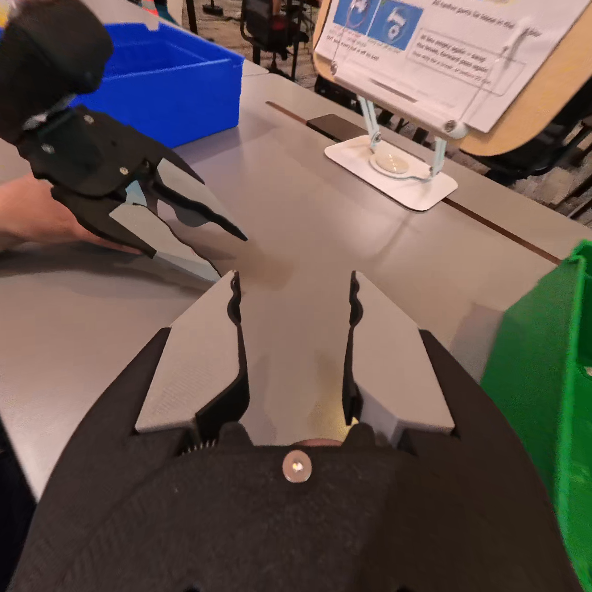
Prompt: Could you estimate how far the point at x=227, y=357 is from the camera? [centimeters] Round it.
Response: Roughly 8 centimeters.

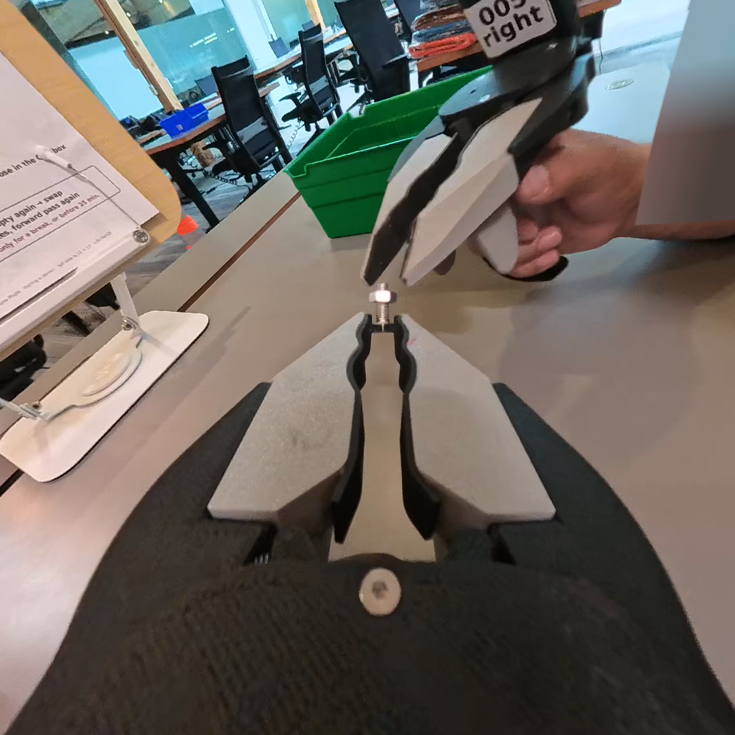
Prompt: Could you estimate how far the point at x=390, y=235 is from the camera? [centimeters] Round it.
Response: Roughly 15 centimeters.

